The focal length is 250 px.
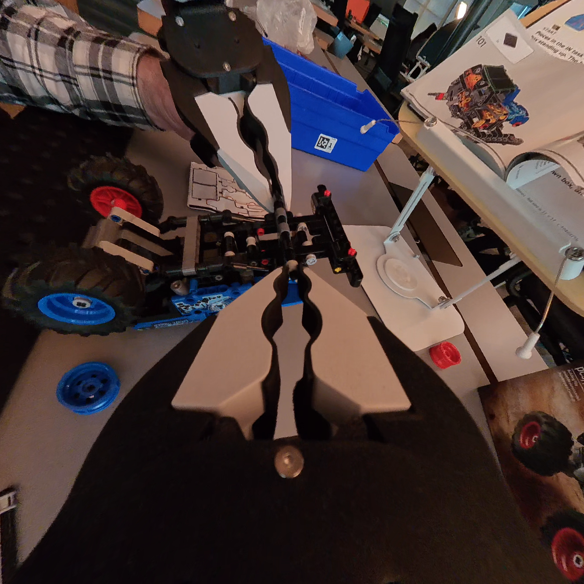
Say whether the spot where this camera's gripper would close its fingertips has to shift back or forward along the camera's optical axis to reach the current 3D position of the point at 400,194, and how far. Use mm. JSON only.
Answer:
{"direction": "forward", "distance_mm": 441}

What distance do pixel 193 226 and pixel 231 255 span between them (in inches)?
1.44

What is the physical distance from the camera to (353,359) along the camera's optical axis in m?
0.077

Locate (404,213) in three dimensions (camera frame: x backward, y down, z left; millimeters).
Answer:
(-375, -120, -172)

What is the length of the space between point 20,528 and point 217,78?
0.309m

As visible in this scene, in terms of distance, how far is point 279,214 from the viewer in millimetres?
174

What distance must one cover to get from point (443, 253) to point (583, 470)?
0.379 metres

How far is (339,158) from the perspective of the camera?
1.779 ft

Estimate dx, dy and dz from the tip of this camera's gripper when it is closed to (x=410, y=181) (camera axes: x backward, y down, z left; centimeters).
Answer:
(-51.8, -28.9, -32.3)

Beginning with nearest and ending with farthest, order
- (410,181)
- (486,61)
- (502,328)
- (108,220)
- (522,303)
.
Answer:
(108,220) < (486,61) < (502,328) < (410,181) < (522,303)

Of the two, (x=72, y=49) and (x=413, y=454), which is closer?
(x=413, y=454)

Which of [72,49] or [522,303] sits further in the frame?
[522,303]

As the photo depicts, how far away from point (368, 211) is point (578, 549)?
1.561 ft

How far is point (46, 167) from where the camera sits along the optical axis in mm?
239

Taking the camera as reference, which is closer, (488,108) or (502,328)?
(488,108)

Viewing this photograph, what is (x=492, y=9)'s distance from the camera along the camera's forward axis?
4998mm

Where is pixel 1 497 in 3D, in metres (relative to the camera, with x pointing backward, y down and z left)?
(-0.132, 0.111, 0.156)

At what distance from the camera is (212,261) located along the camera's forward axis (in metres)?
0.155

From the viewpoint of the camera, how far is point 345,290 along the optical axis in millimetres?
336

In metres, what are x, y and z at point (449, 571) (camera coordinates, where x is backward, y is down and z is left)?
(-0.037, 0.043, -0.024)

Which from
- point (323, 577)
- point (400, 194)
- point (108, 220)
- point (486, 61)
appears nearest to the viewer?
point (323, 577)

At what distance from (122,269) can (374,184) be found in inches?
22.60

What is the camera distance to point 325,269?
343 millimetres

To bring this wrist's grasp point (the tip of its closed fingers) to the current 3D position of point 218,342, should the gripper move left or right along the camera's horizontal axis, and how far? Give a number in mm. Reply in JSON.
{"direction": "left", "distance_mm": 25}

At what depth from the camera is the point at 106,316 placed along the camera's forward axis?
0.439 feet

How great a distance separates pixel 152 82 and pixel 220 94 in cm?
9.5

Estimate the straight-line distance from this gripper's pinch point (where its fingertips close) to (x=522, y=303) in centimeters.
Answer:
152.9
